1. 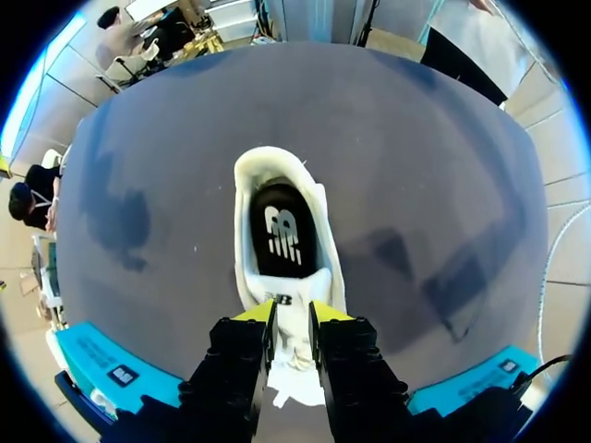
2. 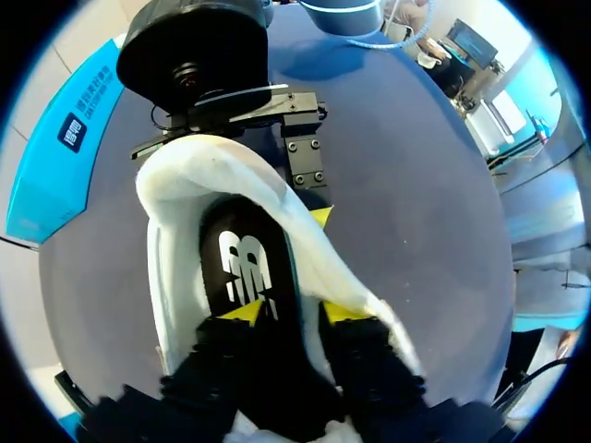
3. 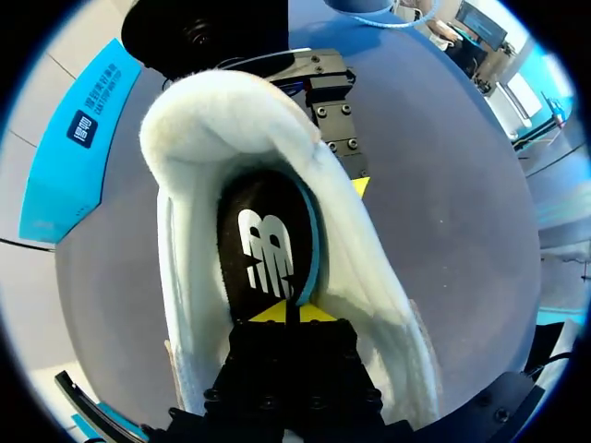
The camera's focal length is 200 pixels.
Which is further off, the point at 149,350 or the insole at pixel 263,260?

the point at 149,350

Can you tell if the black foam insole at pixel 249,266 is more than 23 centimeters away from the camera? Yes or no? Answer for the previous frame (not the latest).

no

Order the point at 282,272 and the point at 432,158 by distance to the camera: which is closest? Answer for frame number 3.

the point at 282,272

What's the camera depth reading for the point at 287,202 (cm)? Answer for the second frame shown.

7.6 centimeters

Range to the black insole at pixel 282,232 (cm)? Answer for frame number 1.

18.5 centimeters

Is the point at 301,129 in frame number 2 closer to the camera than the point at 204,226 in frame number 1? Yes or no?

yes

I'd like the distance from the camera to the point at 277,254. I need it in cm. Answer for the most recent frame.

10.9 centimeters

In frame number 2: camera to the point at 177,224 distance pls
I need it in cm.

8.5 centimeters

